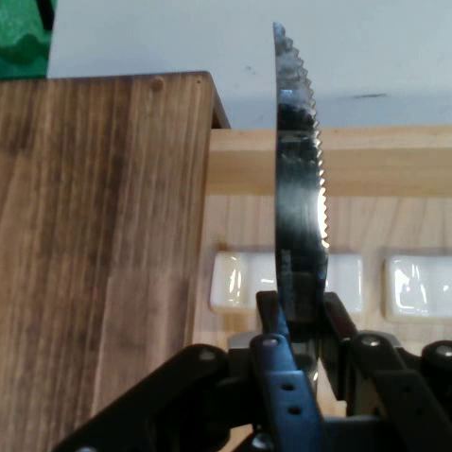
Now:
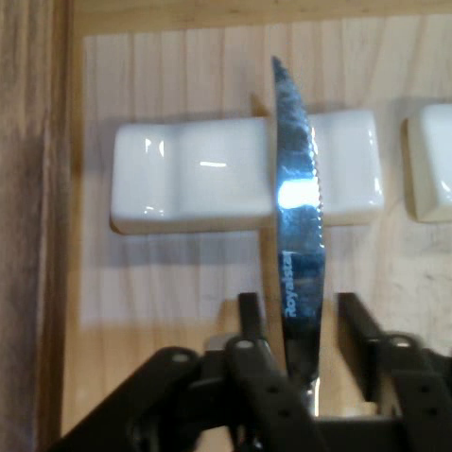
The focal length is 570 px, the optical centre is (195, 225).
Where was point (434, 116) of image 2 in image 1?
[396, 261]
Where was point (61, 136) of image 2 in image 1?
[196, 277]
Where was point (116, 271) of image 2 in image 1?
[210, 333]
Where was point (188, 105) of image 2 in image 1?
[258, 239]
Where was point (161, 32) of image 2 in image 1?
[245, 196]
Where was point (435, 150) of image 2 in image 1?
[395, 282]
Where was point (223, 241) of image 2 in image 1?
hidden
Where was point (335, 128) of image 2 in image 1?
[339, 262]
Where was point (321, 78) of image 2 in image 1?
[337, 230]
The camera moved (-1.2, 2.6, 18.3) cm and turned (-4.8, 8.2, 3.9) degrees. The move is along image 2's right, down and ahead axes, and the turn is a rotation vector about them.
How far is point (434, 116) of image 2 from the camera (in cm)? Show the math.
Match in image 1: (396, 261)
Lens distortion: small
With the camera's turn undone = (396, 261) rotated by (4.8, -8.2, -3.9) degrees = (308, 202)
Disparity in x = 308 - 434 = -126 px
Pixels from centre = 308 - 195 = 113 px
Depth = (focal length · move right - pixels from centre · move ahead) / disparity = (570 · (-1.2) - 113 · 18.3) / (-126) = (-684 - 2067.9) / (-126) = -2751.9 / (-126) = 21.8 cm
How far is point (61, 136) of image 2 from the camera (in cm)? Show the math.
Match in image 1: (196, 277)
Lens distortion: small
With the camera's turn undone = (196, 277) rotated by (4.8, -8.2, -3.9) degrees = (116, 232)
Disparity in y = 232 - 136 = 96 px
Pixels from centre = 232 - 225 = 7 px
Depth = (focal length · move down - pixels from centre · move ahead) / disparity = (570 · 2.6 - 7 · 18.3) / 96 = (1482 - 128.1) / 96 = 1353.9 / 96 = 14.1 cm
